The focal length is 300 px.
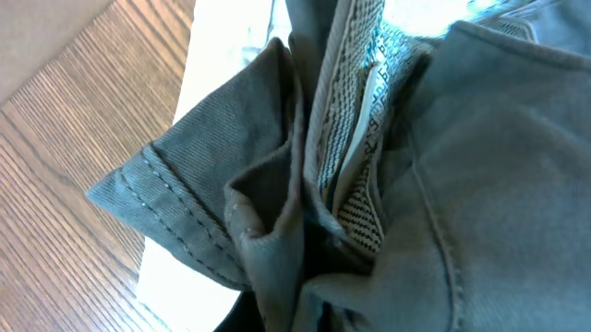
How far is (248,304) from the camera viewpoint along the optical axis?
6.4 centimetres

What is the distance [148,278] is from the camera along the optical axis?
24.0 centimetres

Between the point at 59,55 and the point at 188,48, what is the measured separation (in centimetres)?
11.3

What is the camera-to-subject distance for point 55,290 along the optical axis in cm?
25.0

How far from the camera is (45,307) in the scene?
252 mm

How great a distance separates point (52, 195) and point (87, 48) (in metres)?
0.127

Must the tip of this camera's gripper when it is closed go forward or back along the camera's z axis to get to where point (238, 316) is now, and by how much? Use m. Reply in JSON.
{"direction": "back", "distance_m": 0.036}

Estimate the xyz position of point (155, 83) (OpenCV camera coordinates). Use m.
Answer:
(-0.113, -0.067, 0.240)

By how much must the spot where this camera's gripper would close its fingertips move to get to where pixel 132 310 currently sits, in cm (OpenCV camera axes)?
(-13.4, 8.4, 14.8)

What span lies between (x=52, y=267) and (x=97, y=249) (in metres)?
0.044

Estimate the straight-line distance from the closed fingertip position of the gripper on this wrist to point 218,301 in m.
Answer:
0.166

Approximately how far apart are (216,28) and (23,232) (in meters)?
0.237

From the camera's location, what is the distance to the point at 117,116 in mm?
243

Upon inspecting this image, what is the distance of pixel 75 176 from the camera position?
0.811ft

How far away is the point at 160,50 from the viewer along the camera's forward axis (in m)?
0.239

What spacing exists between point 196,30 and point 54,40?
0.378 feet

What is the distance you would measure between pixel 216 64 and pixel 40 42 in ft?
0.457

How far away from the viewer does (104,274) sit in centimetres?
24.6

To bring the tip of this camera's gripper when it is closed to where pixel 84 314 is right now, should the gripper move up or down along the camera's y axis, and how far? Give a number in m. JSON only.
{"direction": "down", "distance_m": 0.090}

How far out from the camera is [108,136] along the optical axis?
0.244 metres

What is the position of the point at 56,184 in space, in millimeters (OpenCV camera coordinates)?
(-201, 15, 249)

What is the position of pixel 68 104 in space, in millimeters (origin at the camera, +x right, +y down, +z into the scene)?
(-190, -52, 248)
